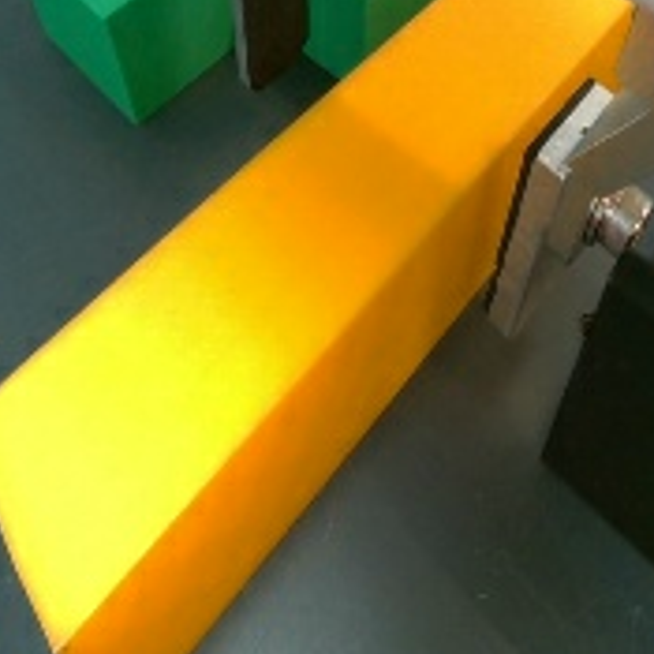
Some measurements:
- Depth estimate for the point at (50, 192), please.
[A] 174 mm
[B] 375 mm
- [A]
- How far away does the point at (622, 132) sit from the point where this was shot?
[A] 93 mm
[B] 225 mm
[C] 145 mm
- [A]
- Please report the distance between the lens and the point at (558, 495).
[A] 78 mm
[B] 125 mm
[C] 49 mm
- [B]
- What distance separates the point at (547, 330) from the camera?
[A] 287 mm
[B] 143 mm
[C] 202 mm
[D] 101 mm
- [B]
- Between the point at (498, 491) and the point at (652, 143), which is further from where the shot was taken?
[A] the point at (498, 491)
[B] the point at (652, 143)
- [A]
